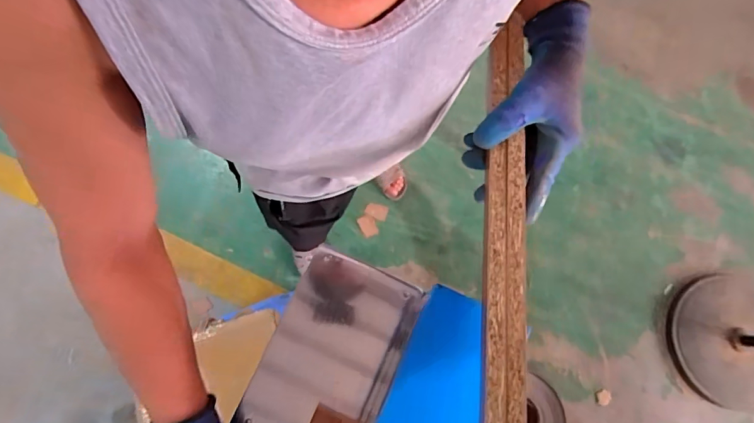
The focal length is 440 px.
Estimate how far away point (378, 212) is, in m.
1.47
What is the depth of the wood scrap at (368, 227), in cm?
147.8
